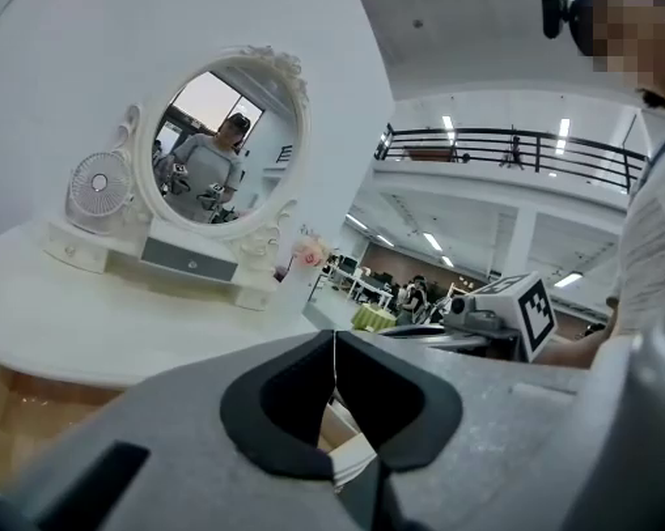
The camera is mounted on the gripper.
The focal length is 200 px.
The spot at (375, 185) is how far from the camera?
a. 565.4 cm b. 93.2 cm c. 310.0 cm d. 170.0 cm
c
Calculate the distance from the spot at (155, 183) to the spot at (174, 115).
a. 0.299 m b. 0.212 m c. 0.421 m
b
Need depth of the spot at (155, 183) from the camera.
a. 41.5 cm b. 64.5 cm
a
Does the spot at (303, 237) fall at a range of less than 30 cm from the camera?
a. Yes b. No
b
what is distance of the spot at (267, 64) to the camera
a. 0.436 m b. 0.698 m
a
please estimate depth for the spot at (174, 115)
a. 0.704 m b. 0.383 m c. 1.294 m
b
